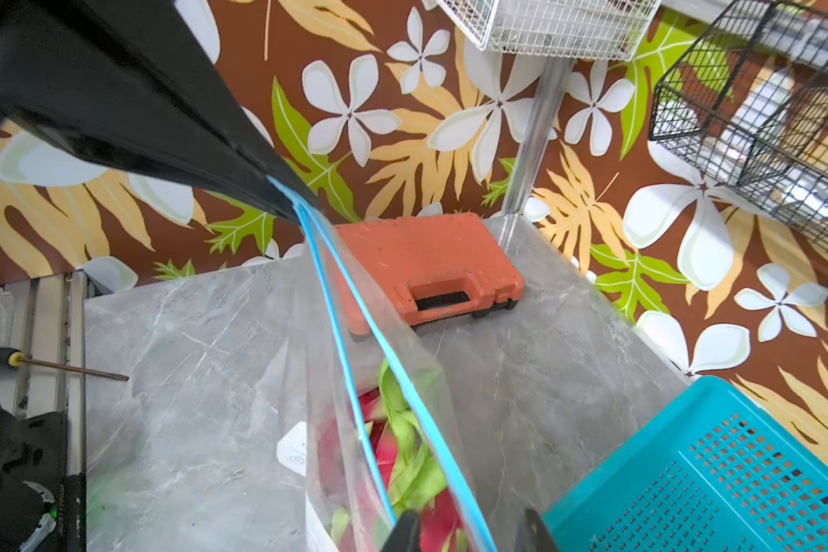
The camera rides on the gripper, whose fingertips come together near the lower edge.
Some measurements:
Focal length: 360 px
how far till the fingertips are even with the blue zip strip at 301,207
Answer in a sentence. Along where the gripper points, the separation between its tips and the blue zip strip at 301,207 is 6.5cm.
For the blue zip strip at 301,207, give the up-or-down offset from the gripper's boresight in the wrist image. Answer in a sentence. To bring the jaws onto the blue zip strip at 301,207 vertically in the wrist view, the gripper should travel 6.5cm up.
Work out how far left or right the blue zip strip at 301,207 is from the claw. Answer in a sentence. The left-right offset of the blue zip strip at 301,207 with respect to the end effector is 5.8cm left.
